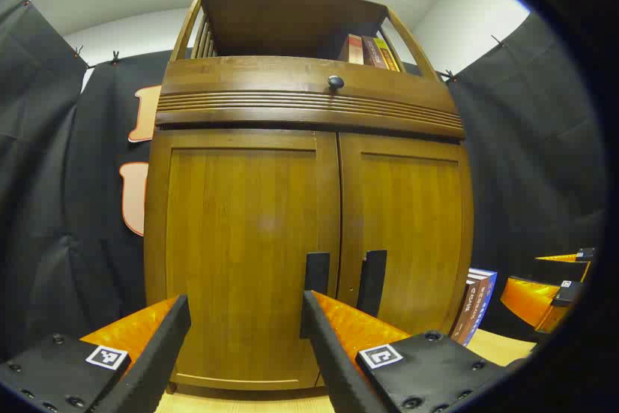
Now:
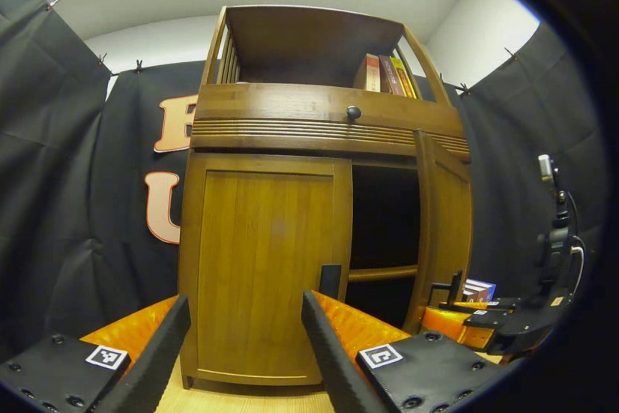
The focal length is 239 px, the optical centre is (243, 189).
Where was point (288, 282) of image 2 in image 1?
[268, 275]
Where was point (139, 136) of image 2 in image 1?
[114, 128]
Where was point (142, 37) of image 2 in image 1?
[121, 31]
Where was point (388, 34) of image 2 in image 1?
[371, 16]
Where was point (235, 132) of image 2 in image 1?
[205, 105]
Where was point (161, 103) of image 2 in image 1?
[136, 93]
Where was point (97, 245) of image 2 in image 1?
[73, 242]
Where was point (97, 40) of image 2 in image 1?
[75, 36]
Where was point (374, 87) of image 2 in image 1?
[357, 62]
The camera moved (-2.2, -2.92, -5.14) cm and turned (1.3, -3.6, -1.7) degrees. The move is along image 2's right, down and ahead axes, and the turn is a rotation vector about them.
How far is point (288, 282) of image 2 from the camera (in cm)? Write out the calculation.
Match in image 1: (268, 275)
Lens distortion: too large to triangulate
Estimated depth ≈ 37.5 cm
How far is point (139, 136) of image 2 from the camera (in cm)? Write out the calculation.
Match in image 1: (114, 128)
Lens distortion: too large to triangulate
Estimated depth ≈ 100.8 cm
